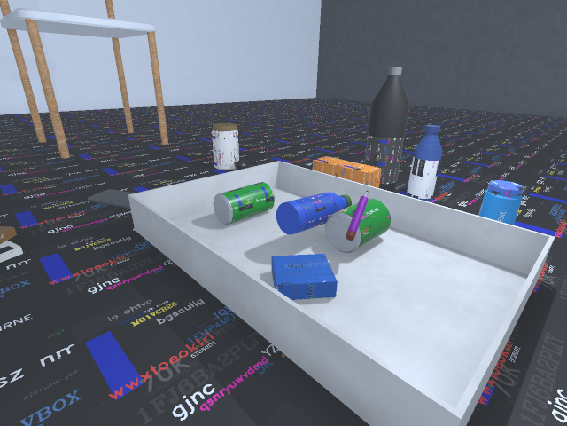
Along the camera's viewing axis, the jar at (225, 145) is 39.6 inches out.
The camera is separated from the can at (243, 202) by 25.5 inches.
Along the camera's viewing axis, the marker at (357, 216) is 20.4 inches out.
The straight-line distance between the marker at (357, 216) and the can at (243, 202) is 9.5 inches.
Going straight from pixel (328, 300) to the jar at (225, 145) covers 27.3 inches.
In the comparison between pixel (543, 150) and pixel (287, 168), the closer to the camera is pixel (287, 168).
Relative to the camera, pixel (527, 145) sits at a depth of 60.4 inches.
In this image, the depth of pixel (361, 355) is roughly 10.8 inches.
